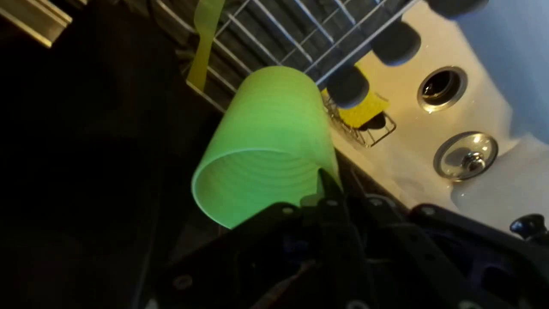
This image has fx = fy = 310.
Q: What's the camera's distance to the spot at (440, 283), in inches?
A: approximately 3.0 inches
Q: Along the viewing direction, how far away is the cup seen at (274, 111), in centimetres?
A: approximately 17.4 centimetres
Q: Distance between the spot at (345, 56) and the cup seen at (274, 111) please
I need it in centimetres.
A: approximately 17.0 centimetres
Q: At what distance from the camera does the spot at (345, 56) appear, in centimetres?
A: approximately 31.1 centimetres
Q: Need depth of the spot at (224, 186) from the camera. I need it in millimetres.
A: approximately 204 millimetres
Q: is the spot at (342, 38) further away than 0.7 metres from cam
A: nope
